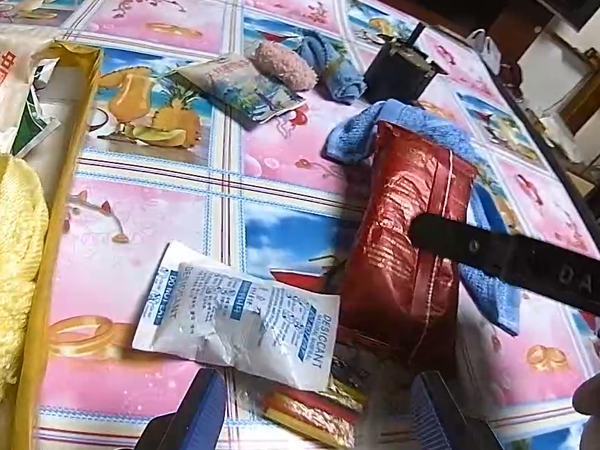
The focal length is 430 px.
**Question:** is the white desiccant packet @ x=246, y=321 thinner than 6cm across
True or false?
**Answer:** True

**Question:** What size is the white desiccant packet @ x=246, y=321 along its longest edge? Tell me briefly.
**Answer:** Roughly 8.6cm at its longest.

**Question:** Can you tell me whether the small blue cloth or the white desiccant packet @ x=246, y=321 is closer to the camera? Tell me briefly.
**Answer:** The white desiccant packet sits closer.

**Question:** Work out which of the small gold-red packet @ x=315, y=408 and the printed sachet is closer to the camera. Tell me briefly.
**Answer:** The small gold-red packet, I think.

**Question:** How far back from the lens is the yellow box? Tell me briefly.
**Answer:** Estimated at 11.2cm.

